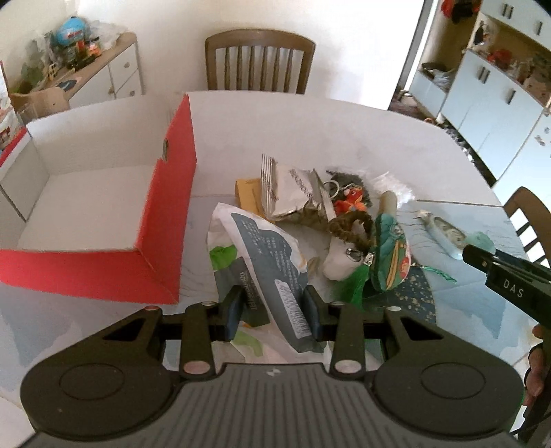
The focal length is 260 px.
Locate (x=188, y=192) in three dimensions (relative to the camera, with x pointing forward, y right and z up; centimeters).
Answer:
(29.4, -10.0, 4.5)

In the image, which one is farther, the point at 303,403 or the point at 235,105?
the point at 235,105

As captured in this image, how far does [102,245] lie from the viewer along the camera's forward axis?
0.835ft

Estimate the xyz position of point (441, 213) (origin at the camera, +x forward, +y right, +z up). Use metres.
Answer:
(0.343, 0.265, 0.026)

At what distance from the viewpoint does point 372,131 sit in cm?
44.9

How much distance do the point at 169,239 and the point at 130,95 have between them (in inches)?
38.71

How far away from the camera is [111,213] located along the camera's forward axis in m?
0.281

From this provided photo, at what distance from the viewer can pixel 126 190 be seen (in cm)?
30.4

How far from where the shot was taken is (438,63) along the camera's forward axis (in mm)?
2038

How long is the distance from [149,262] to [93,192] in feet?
0.749

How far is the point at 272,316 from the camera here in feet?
0.406

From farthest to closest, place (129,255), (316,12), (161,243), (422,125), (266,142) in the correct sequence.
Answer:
1. (316,12)
2. (422,125)
3. (266,142)
4. (161,243)
5. (129,255)

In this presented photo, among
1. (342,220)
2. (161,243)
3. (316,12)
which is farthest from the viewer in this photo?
(316,12)

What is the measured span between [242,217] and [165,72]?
45.99 inches

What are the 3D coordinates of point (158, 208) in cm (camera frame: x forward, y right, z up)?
(18.5, -8.8, 1.7)

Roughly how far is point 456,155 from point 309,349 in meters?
0.571

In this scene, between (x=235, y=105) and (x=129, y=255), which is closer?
(x=129, y=255)

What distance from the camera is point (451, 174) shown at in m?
0.412

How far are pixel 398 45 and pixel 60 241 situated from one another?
4.700ft

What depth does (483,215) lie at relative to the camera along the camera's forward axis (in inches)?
14.10

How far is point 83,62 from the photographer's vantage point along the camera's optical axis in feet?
1.826

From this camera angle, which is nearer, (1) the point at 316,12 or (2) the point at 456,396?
(2) the point at 456,396

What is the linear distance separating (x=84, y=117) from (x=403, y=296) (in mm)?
458
